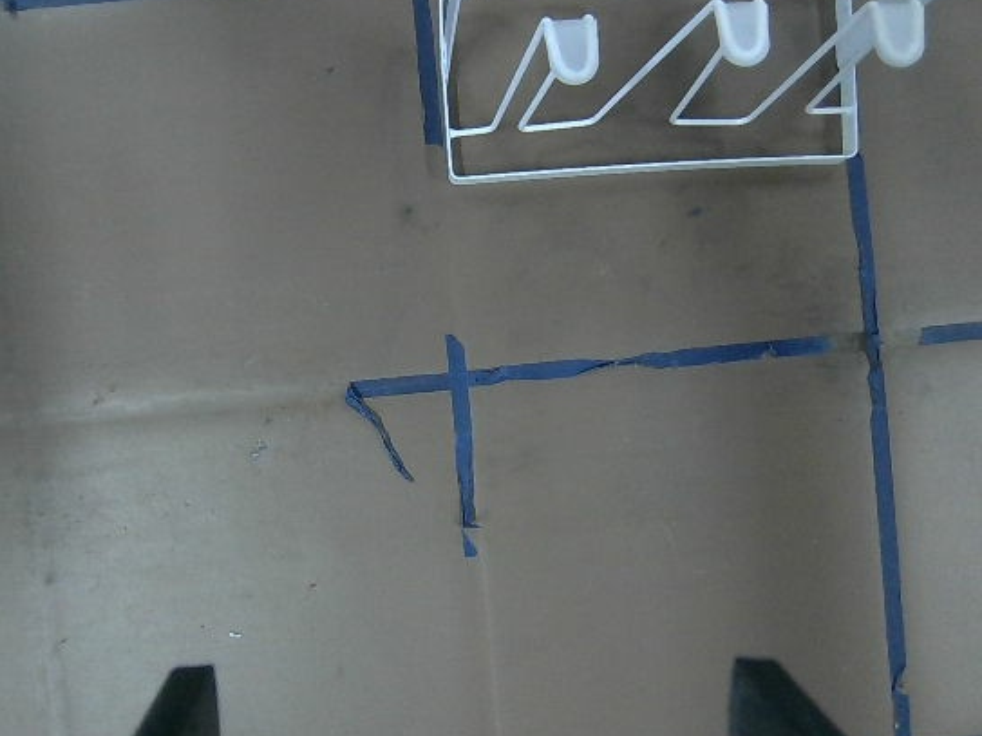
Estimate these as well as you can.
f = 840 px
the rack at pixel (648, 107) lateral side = right
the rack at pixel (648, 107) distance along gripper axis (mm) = 343
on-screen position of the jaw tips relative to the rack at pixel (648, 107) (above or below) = below
